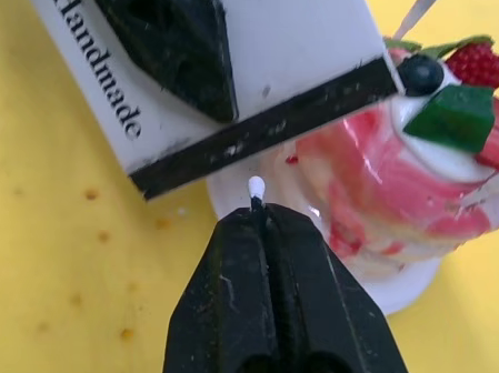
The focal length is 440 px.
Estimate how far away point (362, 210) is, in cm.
14.5
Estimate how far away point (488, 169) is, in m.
0.14
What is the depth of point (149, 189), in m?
0.13
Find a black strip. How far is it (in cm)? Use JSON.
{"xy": [341, 96], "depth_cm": 10.4}
